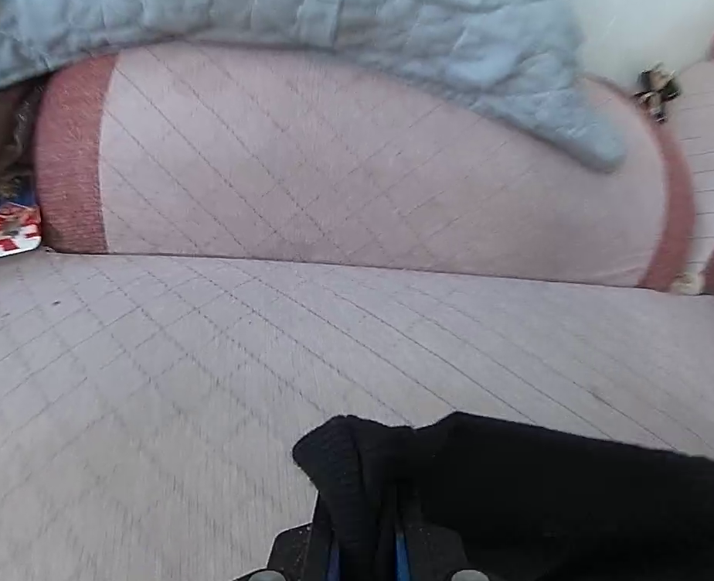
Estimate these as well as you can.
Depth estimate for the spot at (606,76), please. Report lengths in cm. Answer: 62.5
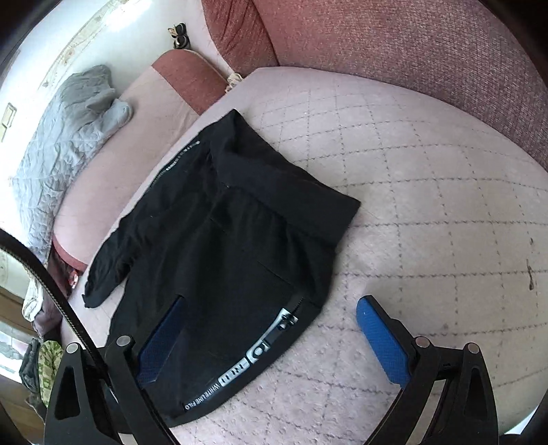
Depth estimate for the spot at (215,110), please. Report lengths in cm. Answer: 37.9
